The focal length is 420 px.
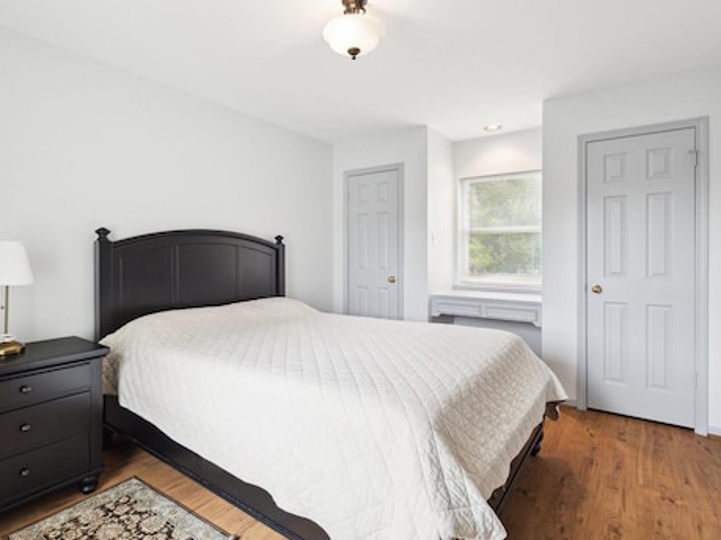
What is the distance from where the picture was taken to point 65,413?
1.93 metres

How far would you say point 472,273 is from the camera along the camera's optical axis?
4.54 m

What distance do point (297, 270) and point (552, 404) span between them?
7.98 ft

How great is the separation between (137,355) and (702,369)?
353 cm

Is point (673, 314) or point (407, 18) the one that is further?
point (673, 314)

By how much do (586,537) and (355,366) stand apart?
1.19 m

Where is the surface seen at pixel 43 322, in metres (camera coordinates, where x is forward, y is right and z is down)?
(2.25, -1.81, 0.30)

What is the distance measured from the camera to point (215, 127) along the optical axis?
322 centimetres

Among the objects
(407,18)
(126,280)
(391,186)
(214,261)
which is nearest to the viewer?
(407,18)

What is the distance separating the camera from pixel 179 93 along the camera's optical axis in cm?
294

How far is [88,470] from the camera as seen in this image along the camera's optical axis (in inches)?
79.9

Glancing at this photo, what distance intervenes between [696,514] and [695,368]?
4.01 feet

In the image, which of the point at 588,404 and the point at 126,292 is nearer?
the point at 126,292

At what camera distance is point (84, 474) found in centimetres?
201

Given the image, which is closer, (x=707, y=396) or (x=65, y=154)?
(x=65, y=154)

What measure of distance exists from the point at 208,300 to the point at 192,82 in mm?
1587

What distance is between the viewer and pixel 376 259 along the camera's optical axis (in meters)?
4.26

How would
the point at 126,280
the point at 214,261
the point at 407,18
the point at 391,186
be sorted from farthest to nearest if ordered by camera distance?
1. the point at 391,186
2. the point at 214,261
3. the point at 126,280
4. the point at 407,18

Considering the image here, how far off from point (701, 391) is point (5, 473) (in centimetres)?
397

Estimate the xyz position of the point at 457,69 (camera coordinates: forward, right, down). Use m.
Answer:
(2.76, 0.62, -1.32)

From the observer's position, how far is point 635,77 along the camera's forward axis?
300 cm

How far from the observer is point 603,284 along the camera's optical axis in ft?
10.7

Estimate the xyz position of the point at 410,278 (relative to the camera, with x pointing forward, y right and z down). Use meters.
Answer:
(4.04, 0.45, 0.08)
